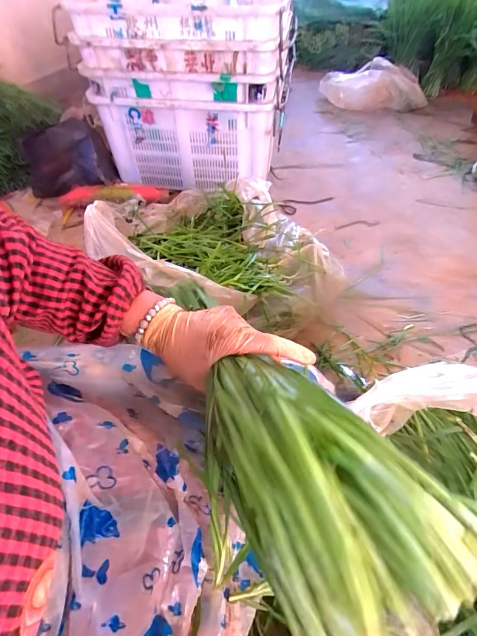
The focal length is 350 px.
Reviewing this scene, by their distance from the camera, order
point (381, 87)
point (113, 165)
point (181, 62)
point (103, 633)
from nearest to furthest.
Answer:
point (103, 633) → point (181, 62) → point (113, 165) → point (381, 87)

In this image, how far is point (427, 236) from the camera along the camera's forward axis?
47.08 inches

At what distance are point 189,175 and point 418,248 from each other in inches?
35.31

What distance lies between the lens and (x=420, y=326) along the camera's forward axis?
1.01m

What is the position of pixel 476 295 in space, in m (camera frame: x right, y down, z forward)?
(0.726, -0.070, 1.080)

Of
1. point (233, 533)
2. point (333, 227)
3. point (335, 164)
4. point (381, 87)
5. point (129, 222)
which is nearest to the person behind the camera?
point (233, 533)

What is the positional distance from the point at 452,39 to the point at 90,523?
246.0 cm

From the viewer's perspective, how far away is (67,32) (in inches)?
45.01

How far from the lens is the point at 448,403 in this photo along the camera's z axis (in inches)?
20.02

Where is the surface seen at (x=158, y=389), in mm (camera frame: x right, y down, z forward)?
(-92, 82, 408)

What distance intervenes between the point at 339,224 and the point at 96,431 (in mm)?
1199

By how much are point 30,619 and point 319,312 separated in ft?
2.89

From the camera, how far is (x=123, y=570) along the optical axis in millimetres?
296

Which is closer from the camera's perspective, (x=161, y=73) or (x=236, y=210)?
(x=236, y=210)

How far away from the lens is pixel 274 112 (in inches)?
45.16

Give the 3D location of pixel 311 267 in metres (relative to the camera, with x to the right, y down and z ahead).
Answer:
(0.186, -0.128, 0.898)

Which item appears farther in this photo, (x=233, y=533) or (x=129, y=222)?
(x=129, y=222)

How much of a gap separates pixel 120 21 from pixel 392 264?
1150 mm

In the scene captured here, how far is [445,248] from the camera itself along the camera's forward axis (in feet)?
3.87

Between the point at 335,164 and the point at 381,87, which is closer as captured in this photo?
the point at 335,164

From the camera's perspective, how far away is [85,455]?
0.34 m

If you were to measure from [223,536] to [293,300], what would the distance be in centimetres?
55.8

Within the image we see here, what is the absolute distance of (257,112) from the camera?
1158mm
